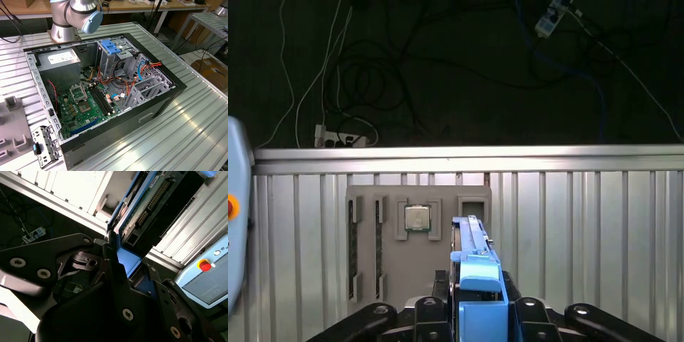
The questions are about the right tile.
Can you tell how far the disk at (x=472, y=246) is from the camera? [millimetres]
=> roughly 171 mm
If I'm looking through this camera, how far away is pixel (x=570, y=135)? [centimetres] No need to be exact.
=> roughly 123 cm
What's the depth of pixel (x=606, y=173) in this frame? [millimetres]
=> roughly 404 mm
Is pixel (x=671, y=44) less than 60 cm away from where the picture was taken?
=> no
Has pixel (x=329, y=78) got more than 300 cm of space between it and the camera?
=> no
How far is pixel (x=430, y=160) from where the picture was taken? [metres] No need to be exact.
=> roughly 0.41 m
